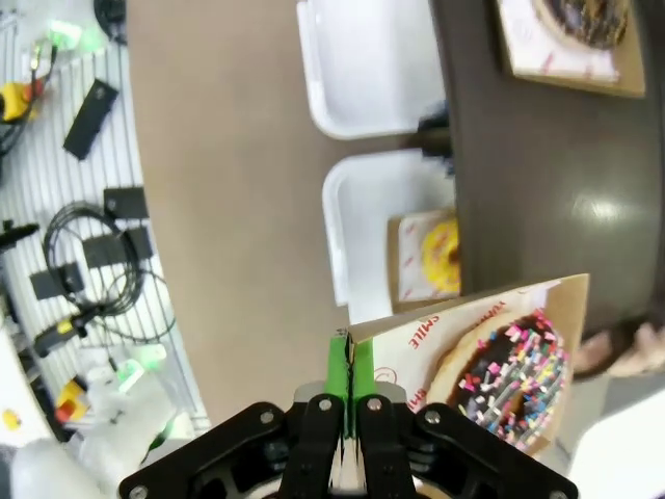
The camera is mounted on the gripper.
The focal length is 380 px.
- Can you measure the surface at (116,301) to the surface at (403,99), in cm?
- Approximately 62.7 cm.
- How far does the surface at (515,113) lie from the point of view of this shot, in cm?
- Approximately 24.9 cm.
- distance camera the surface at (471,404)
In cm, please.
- Approximately 15.7 cm.
